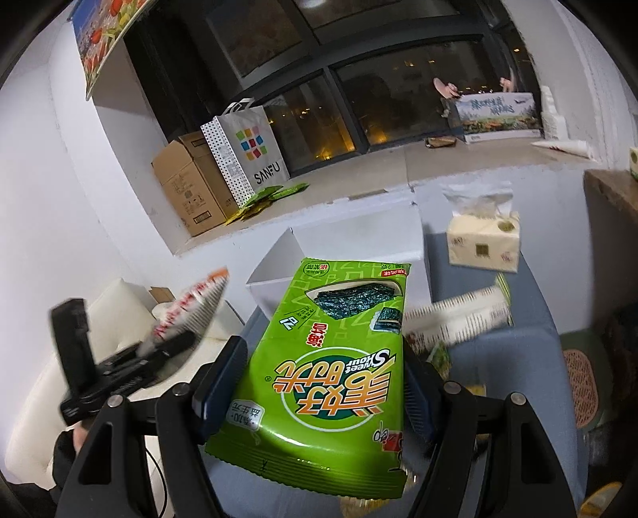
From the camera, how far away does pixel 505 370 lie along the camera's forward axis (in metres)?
0.215

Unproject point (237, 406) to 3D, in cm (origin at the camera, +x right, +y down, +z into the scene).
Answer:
(-3.0, 5.0, 8.1)

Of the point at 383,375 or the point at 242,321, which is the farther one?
the point at 242,321

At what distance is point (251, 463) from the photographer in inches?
2.56

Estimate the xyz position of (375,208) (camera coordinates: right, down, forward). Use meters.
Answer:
(0.118, -0.131, 0.458)

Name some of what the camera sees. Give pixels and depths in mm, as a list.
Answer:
- green seaweed packet (330,358): 95 mm
- open white box (351,243): 520 mm
- tissue pack (483,238): 324 mm

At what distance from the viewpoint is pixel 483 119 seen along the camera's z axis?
1.644 ft

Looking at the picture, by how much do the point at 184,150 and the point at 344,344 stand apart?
92.5 cm

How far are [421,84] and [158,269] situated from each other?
4.681 ft

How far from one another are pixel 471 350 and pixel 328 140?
100.9 centimetres

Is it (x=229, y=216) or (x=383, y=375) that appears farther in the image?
(x=229, y=216)

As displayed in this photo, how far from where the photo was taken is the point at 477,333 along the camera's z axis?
0.262 meters

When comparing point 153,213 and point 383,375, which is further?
point 153,213

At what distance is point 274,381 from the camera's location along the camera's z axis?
90 mm

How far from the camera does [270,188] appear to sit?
808 mm

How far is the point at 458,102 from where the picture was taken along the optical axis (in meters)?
0.502

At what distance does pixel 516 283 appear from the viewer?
0.299 metres

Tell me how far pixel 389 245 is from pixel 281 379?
45.0 centimetres
